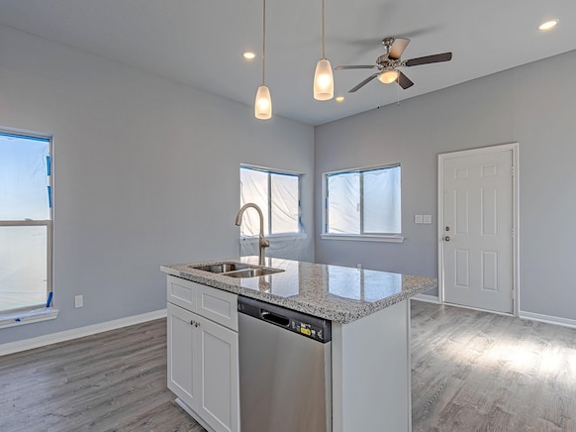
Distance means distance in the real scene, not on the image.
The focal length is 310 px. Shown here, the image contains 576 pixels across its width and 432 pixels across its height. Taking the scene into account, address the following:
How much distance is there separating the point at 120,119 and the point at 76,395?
2736mm

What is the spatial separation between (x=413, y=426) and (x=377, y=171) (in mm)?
3989

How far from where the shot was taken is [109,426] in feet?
5.90

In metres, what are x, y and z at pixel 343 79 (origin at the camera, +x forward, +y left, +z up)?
(3.97, -0.71, 1.71)

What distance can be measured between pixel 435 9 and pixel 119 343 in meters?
4.15

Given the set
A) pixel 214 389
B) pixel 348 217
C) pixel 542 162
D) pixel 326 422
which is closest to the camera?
pixel 326 422

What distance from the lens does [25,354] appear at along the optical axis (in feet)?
8.98

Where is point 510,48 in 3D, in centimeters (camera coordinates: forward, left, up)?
(328, -231, 174)

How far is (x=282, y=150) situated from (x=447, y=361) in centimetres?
390

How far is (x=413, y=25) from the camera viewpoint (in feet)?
9.46

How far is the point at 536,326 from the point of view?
337 cm

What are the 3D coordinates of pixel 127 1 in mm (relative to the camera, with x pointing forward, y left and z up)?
(2528, 1295, 1722)

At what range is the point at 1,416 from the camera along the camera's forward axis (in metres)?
1.87

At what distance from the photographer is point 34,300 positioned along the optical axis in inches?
118

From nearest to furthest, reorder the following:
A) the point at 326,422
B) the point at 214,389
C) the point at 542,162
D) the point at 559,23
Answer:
the point at 326,422 → the point at 214,389 → the point at 559,23 → the point at 542,162

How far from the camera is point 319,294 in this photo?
1.29 metres

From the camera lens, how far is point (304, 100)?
15.3ft

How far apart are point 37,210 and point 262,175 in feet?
9.96

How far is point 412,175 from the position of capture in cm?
465

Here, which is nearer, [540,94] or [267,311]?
[267,311]

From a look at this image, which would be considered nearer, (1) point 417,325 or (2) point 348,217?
(1) point 417,325

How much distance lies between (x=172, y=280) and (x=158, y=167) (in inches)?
88.7

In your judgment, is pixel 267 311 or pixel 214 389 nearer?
pixel 267 311
